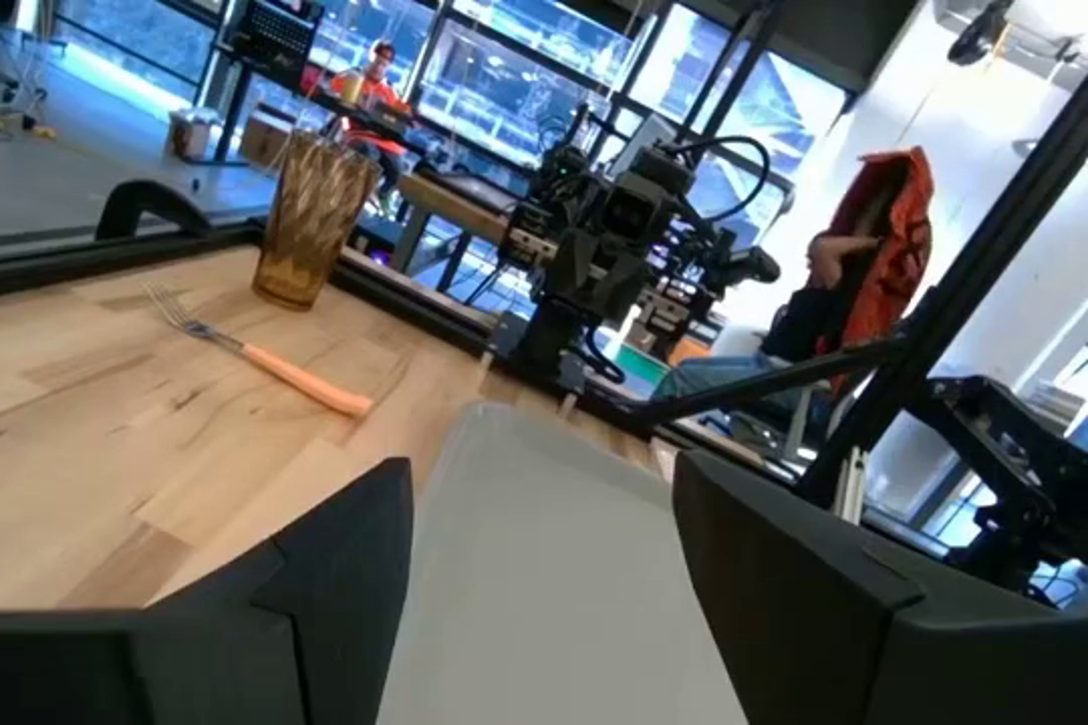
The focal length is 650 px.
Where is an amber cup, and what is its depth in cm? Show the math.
Location: (329, 174)
Endpoints: (277, 301), (339, 145)
Apparent size = √((339 - 277)² + (301 - 145)²) = 168 px
True size ≈ 16.1 cm
Distance = focal length · true size / apparent size = 650 · 16.1 / 168 = 62.3 cm
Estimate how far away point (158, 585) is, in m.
0.290
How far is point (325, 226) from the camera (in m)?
0.622
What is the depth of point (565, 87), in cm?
444.3
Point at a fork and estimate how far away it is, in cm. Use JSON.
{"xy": [343, 401], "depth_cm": 50.3}
